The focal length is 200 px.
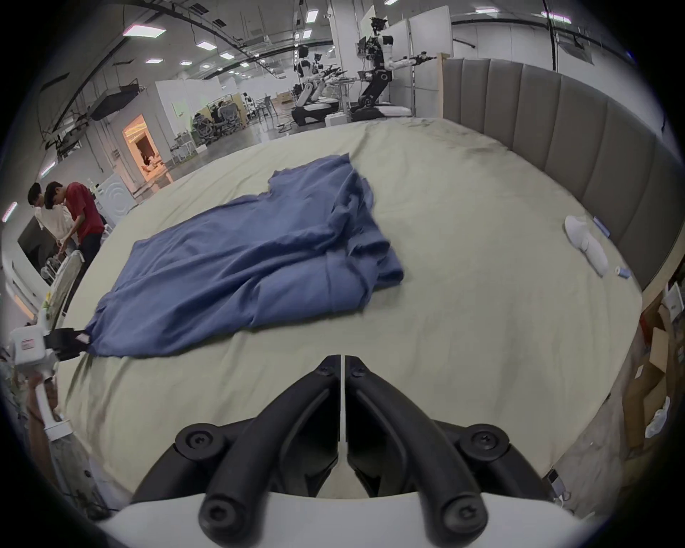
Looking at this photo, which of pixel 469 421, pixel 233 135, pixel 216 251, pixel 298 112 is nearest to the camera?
pixel 469 421

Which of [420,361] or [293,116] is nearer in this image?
[420,361]

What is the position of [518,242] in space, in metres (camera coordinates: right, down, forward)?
(0.256, -0.047, 0.220)

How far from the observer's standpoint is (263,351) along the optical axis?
0.587 feet

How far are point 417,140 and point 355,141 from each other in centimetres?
19.0

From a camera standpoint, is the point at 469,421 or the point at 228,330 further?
the point at 228,330

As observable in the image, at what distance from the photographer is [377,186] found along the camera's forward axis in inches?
13.31

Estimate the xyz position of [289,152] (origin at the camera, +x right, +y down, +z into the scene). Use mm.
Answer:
(-165, -385, 553)

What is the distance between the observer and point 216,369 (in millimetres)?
168

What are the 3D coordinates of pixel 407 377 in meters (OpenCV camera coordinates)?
(0.055, 0.087, 0.151)

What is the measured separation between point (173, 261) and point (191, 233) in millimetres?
72

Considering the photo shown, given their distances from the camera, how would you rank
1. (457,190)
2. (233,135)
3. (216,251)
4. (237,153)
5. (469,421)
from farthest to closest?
(233,135) > (237,153) > (457,190) > (216,251) > (469,421)

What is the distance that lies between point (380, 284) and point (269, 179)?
13.50 inches

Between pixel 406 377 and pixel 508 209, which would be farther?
pixel 508 209

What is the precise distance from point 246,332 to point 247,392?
0.209 feet

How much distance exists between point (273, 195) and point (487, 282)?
1.217 ft

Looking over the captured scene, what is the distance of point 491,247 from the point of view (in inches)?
8.77

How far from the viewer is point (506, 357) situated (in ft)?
0.46

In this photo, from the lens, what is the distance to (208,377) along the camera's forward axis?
16.2cm

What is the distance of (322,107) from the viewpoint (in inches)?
109.86

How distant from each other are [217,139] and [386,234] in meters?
7.15

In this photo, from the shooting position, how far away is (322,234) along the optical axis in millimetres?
231

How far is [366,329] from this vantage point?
18.4 cm
